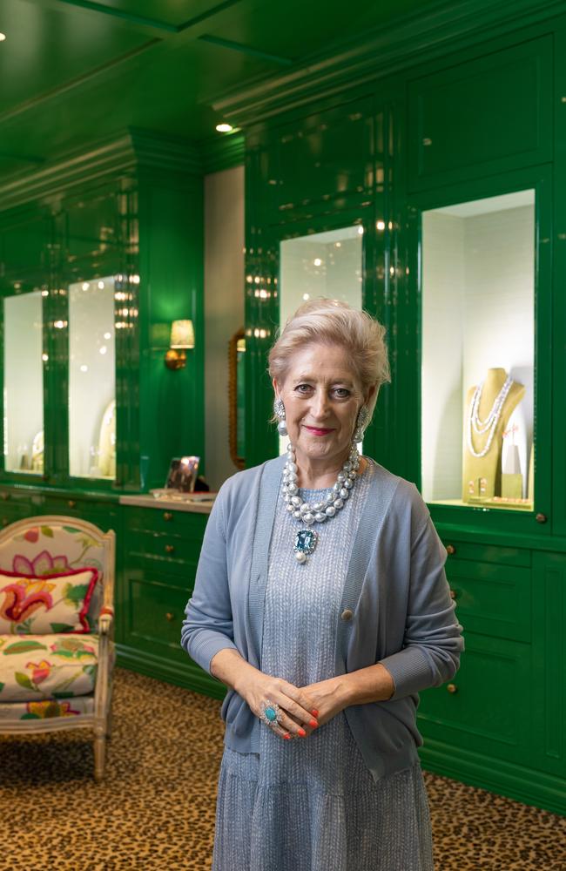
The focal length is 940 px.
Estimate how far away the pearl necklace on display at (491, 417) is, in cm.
374.0
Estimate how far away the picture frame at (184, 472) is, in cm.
527.0
